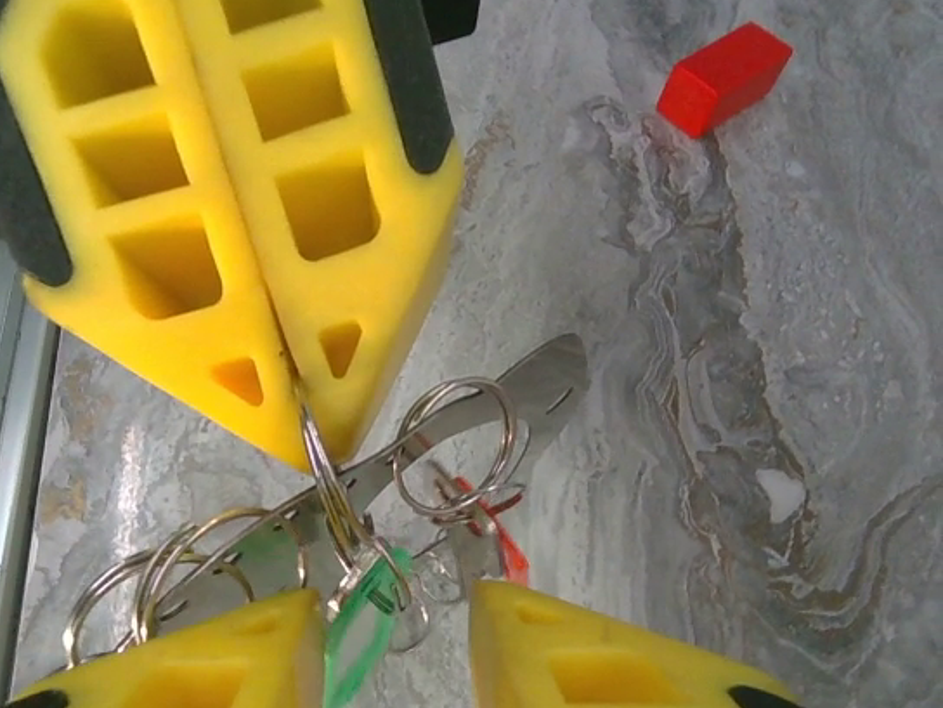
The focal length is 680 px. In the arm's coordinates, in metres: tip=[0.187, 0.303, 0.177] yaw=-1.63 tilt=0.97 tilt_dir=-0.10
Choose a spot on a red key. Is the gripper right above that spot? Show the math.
Red key: at (515, 559)
Where the gripper would land: (376, 699)
Offset right in the image ≈ 0.050 m
Offset up in the image ≈ 0.045 m
Image right, in the arm's axes = (cos(yaw), sin(yaw)) = (cos(-1.63), sin(-1.63)) = (-0.059, -0.998)
Image up, in the arm's axes = (-sin(yaw), cos(yaw)) = (0.998, -0.059)
Move = offset right * image right + offset up * image up = 0.050 * (-0.059, -0.998) + 0.045 * (0.998, -0.059) = (0.042, -0.053) m
Target = tip + move = (0.187, 0.303) + (0.042, -0.053) = (0.229, 0.250) m
Length of the move = sqrt(0.042^2 + (-0.053)^2) = 0.068 m
Lined up (within 0.02 m)? 0.068 >= 0.02, so no
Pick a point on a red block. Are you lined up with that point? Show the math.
Red block: at (721, 77)
Where the gripper would land: (376, 699)
Offset right in the image ≈ 0.172 m
Offset up in the image ≈ 0.272 m
Image right, in the arm's axes = (cos(yaw), sin(yaw)) = (cos(-1.63), sin(-1.63)) = (-0.059, -0.998)
Image up, in the arm's axes = (-sin(yaw), cos(yaw)) = (0.998, -0.059)
Move = offset right * image right + offset up * image up = 0.172 * (-0.059, -0.998) + 0.272 * (0.998, -0.059) = (0.261, -0.188) m
Target = tip + move = (0.187, 0.303) + (0.261, -0.188) = (0.448, 0.115) m
Length of the move = sqrt(0.261^2 + (-0.188)^2) = 0.322 m
Lined up (within 0.02 m)? 0.322 >= 0.02, so no
